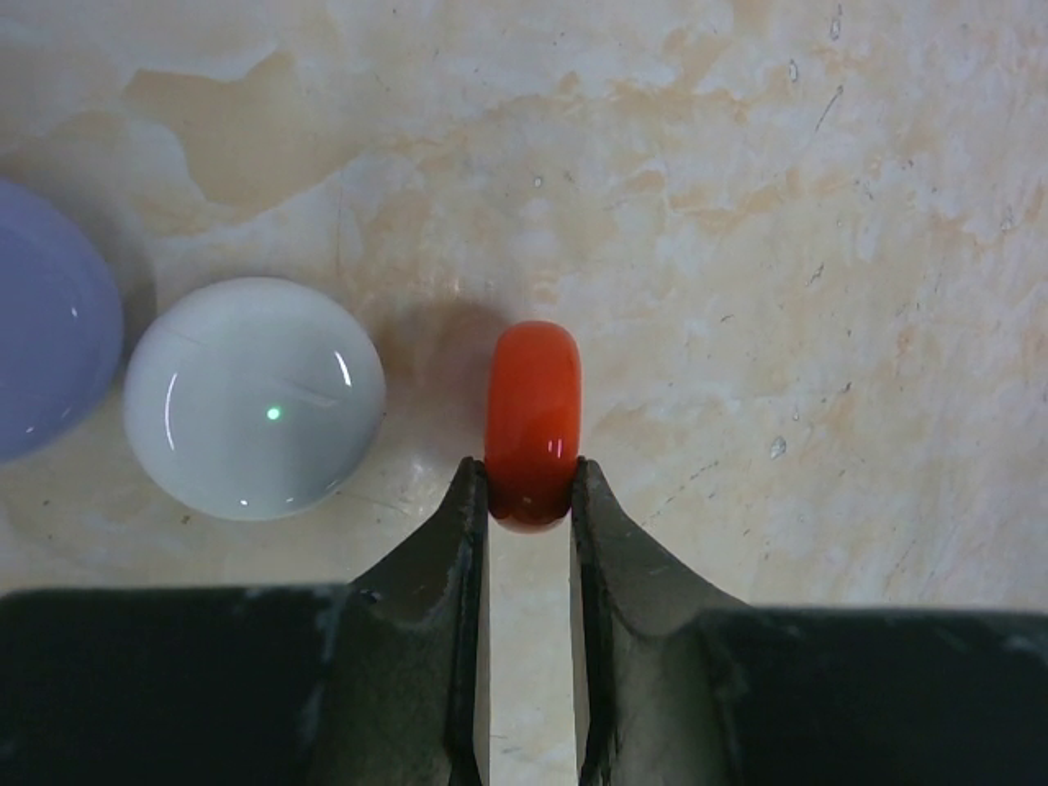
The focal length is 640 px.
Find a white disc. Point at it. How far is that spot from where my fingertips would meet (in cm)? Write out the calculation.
Where the fingertips would meet: at (536, 476), depth ≈ 14.9 cm
White disc: at (256, 383), depth ≈ 11.8 cm
Ahead = object depth − fingertip depth = 11.8 − 14.9 = -3.1 cm
Right of the fingertips ≈ -5.2 cm
Down from the fingertips ≈ -2.1 cm
Straight-line distance = √(ahead² + right² + down²) = √((-3.1)² + (-5.2)² + (-2.1)²) = 6.4 cm
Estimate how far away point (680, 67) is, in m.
0.18
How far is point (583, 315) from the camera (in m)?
0.18
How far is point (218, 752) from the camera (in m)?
0.03
